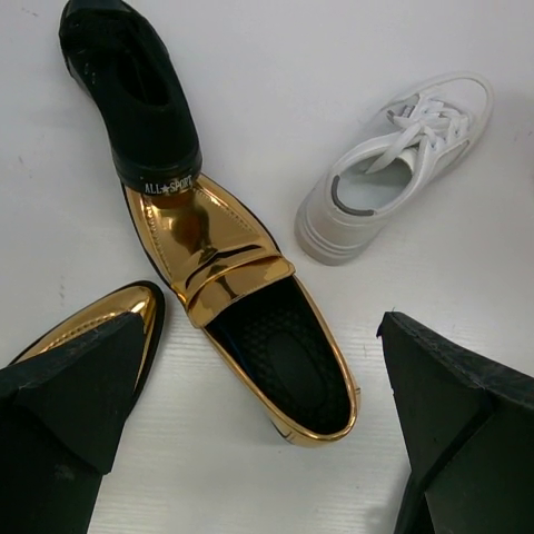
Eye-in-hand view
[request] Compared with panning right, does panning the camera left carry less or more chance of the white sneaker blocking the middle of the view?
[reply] Less.
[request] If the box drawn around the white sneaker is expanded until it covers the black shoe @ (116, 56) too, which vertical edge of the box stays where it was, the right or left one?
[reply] Right.
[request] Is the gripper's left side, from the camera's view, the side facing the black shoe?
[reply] Yes.
